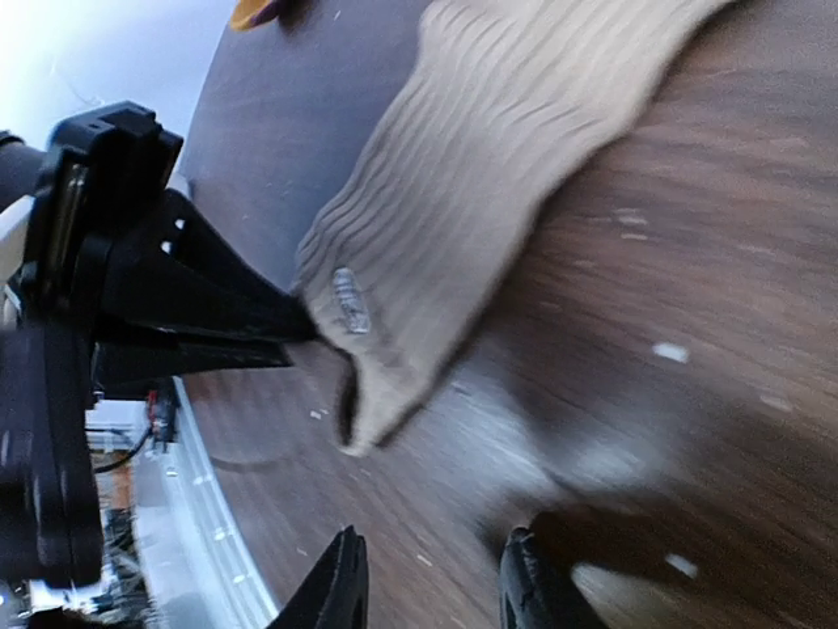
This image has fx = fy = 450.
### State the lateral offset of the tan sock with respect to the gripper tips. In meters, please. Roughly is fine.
0.02 m to the right.

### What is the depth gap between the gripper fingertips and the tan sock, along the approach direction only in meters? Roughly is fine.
About 0.06 m.

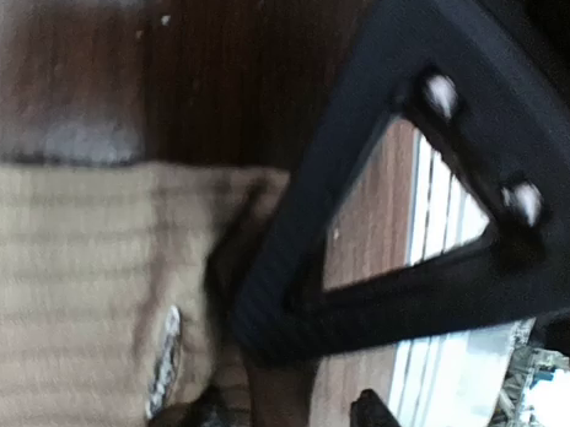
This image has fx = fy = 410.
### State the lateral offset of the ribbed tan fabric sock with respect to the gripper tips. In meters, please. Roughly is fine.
0.04 m to the left.

